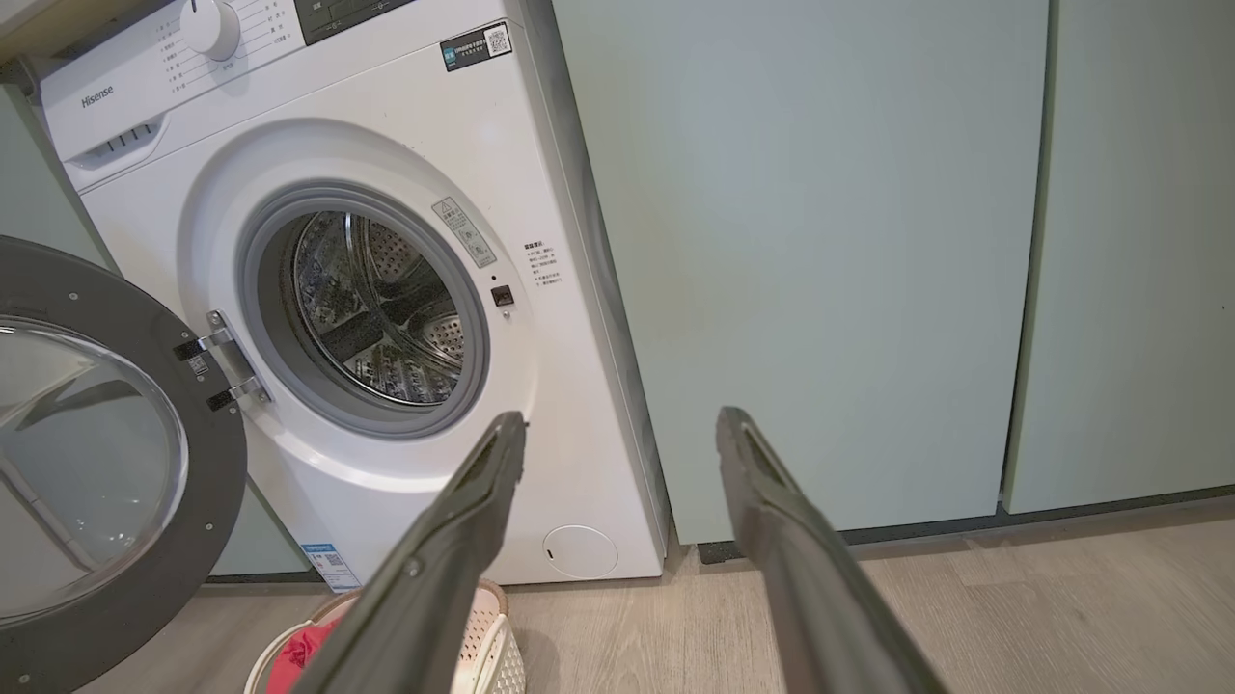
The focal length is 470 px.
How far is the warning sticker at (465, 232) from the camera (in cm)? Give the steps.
True span ≈ 8.3 cm
Edge pixels: (441, 201), (490, 263)
Span in pixels = √((490 - 441)² + (263 - 201)²) = 79 px
Depth = focal length × true span / span in pixels = 470 × 8.3 / 79 = 49.4 cm
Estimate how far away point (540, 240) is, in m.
0.498
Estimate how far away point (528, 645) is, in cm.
67.3
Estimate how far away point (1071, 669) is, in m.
0.488
